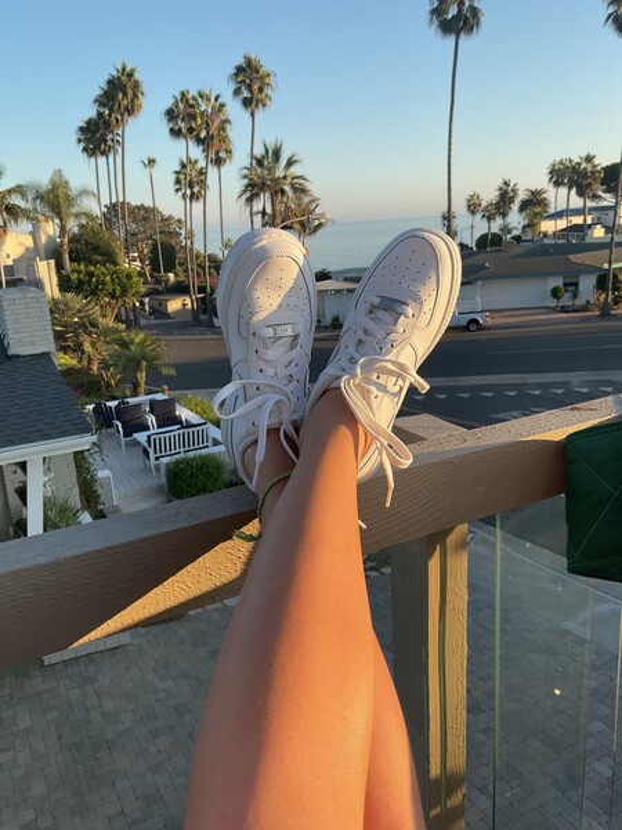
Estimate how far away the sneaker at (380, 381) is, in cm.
70.8
